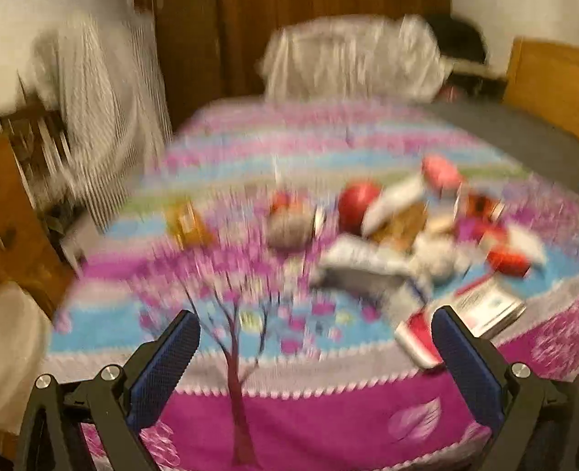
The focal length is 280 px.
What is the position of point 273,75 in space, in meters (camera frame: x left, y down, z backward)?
(0.111, -0.898, -1.389)

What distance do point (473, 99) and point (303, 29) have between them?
110.1cm

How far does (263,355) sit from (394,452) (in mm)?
139

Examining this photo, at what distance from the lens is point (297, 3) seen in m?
1.547

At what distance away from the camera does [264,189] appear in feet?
1.594

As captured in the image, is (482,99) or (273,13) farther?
(273,13)

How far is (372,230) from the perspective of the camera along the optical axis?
0.992 feet

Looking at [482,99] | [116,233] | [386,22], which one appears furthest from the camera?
[386,22]

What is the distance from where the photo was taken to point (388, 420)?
6.78 inches

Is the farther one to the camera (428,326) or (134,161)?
(134,161)

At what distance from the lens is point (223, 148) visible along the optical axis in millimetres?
698

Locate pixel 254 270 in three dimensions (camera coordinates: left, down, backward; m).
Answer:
(0.040, 0.039, -0.317)

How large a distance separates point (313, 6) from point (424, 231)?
2.108 meters

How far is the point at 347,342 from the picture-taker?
23.0cm

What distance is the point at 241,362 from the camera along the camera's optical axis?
0.737 feet

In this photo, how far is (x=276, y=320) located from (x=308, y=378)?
6.6cm

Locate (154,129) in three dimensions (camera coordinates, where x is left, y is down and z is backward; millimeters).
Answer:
(862, -656, -1522)

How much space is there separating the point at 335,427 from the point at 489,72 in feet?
6.391

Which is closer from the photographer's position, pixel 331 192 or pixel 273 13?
pixel 331 192

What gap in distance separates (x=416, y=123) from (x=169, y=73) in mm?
2311

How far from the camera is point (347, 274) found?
0.262 m

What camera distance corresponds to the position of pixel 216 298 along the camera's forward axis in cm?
28.4

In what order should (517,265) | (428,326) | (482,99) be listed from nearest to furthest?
(428,326) < (517,265) < (482,99)
